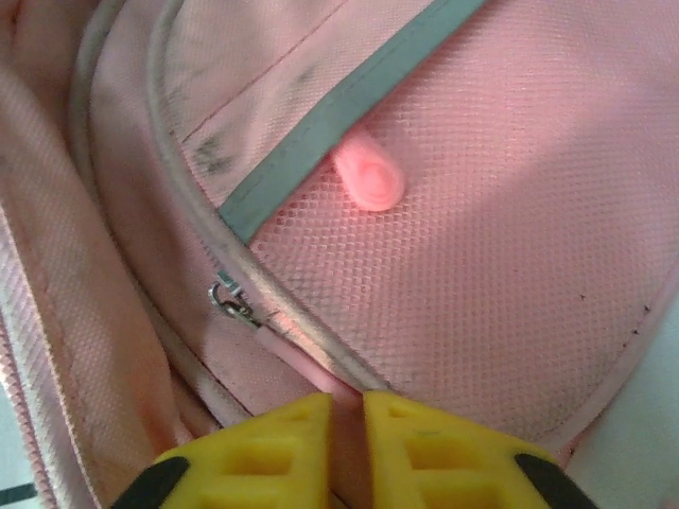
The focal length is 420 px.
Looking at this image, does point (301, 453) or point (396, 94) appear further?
point (396, 94)

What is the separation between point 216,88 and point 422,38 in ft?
0.187

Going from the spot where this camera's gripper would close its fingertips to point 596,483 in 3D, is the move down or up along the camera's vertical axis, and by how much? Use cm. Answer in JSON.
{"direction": "down", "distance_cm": 2.1}

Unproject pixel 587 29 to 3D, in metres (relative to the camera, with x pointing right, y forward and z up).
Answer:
(0.078, 0.131, 0.072)

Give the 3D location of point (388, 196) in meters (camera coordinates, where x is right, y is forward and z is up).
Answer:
(0.013, 0.106, 0.016)

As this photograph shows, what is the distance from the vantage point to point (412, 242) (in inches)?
4.17

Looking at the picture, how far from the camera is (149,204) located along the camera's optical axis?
4.24 inches

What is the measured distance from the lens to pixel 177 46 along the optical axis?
112 millimetres

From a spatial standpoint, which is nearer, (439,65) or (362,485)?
(362,485)

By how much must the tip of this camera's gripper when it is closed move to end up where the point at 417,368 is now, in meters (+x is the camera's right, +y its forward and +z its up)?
(0.016, 0.005, 0.009)

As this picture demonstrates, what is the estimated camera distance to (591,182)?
0.399 feet

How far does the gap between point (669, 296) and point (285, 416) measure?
11.2 centimetres

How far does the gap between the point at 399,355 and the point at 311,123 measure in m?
0.061

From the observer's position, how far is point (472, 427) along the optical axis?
71 millimetres

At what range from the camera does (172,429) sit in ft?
0.305

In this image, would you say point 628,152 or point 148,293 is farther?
point 628,152

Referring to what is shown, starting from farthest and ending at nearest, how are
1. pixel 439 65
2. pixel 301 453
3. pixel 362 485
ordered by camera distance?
pixel 439 65 → pixel 362 485 → pixel 301 453

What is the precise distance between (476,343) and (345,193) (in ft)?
0.162

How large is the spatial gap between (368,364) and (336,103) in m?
0.065

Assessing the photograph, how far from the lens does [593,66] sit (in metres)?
0.128

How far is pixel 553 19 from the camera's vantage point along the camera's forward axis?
127 mm

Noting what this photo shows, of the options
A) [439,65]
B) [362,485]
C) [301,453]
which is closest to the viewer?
[301,453]

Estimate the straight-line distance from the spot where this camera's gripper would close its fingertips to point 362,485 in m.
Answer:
0.017

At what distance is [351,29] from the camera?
11.4 centimetres

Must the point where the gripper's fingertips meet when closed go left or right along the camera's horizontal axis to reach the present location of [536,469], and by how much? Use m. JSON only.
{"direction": "right", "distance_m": 0.026}

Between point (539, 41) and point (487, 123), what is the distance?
33mm

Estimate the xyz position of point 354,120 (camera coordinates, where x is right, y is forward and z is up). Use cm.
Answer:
(0.4, 10.5, 3.5)
